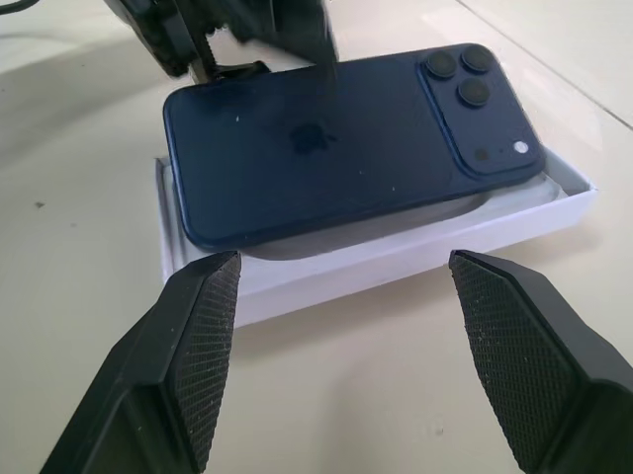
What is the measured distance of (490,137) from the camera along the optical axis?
0.521 ft

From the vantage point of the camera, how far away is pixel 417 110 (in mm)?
163

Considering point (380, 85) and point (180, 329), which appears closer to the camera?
point (180, 329)

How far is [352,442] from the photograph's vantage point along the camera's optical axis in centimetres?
13.9

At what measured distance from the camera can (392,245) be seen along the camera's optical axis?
0.150 metres

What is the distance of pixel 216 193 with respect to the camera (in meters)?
0.146

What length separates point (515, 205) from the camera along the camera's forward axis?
0.548ft

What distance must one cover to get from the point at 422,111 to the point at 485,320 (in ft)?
0.349

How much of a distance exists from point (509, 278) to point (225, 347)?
61mm

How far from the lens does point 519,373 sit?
7.0 centimetres

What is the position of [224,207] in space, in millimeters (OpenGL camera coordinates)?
(-32, 11, -143)

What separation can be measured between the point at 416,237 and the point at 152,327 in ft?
0.367

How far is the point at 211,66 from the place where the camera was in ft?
0.565

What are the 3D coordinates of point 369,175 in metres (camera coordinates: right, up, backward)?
(0.022, 0.023, -0.149)

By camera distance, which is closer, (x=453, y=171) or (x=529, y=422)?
(x=529, y=422)

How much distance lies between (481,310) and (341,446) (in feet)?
0.274

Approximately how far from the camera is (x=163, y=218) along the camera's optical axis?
166 millimetres

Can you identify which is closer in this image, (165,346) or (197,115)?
(165,346)

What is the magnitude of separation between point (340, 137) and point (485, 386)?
10.4 cm

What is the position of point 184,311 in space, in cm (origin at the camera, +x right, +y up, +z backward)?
(-2.2, -1.3, -6.8)

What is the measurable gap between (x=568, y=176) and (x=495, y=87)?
5.1 cm
